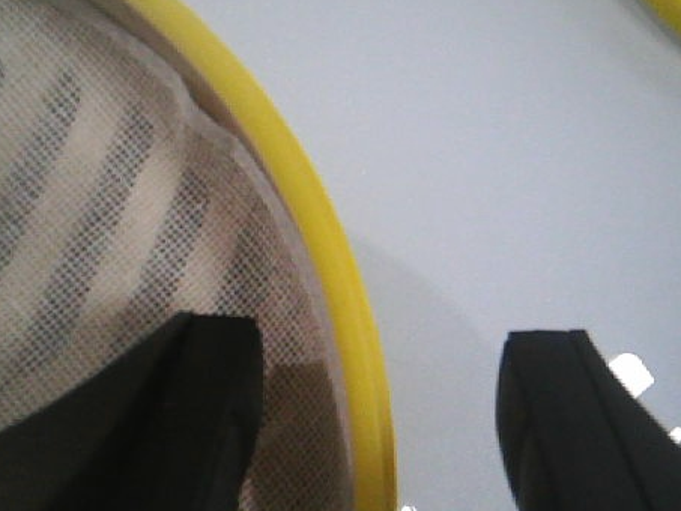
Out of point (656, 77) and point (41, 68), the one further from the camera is point (656, 77).
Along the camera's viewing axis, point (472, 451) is 23.7 centimeters out.
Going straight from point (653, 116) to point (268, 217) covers 15.8 centimeters.
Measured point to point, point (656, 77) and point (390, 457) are 17.7 centimeters apart.
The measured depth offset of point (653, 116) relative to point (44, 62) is 7.8 centimeters.
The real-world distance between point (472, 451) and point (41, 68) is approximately 16.6 centimeters.
